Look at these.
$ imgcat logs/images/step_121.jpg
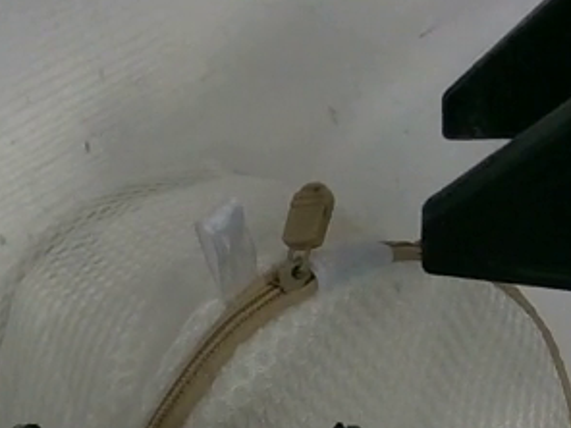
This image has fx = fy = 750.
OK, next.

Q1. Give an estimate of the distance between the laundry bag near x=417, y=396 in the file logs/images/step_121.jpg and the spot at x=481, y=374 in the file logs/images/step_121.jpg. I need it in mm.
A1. 23

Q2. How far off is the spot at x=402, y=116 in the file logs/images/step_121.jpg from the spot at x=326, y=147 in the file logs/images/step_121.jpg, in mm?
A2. 40

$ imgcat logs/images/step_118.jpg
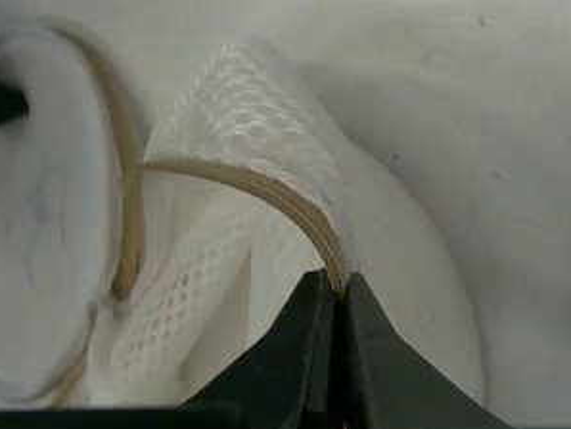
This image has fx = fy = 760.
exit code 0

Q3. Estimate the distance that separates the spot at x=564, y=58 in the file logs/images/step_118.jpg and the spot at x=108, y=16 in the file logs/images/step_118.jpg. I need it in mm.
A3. 187

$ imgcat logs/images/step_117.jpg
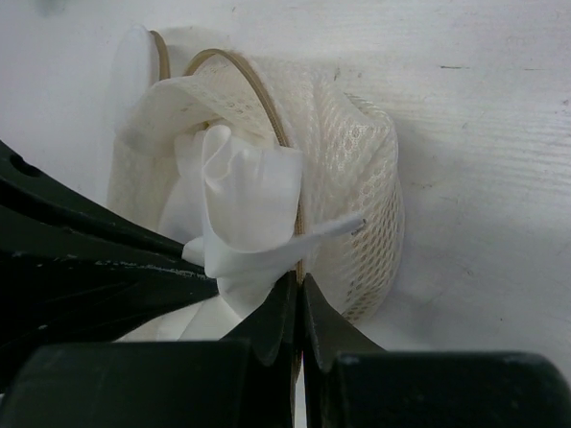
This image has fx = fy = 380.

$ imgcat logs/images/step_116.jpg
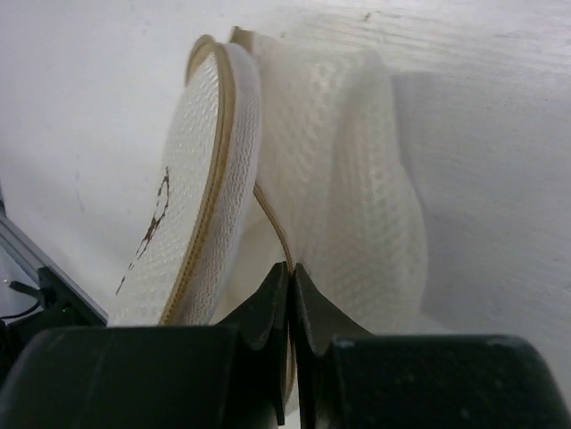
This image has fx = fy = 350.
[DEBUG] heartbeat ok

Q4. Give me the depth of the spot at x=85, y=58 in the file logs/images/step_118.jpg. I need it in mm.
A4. 317

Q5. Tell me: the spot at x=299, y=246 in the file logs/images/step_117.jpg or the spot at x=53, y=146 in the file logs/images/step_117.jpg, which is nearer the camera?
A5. spot at x=299, y=246 in the file logs/images/step_117.jpg

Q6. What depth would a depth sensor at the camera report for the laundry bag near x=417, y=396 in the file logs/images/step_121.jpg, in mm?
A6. 190

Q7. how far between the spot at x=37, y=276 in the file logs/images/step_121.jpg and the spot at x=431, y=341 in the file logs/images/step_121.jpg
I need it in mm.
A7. 124

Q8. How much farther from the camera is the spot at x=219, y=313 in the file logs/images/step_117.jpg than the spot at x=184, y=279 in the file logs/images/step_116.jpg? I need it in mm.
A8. 46

